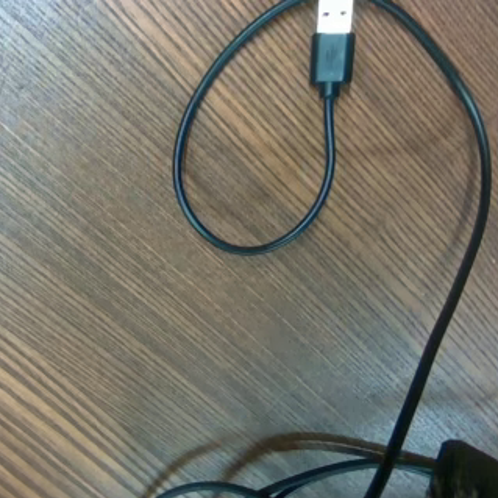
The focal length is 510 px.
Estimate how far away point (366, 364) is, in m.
0.23
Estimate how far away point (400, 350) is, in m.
0.23
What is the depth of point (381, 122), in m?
0.20
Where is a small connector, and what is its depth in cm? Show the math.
Location: (333, 39)
Endpoints: (313, 49), (353, 49)
Apparent size = 353 − 313 = 40 px
True size ≈ 1.5 cm
Depth = focal length × true size ÷ apparent size = 510 × 1.5 ÷ 40 = 19.1 cm
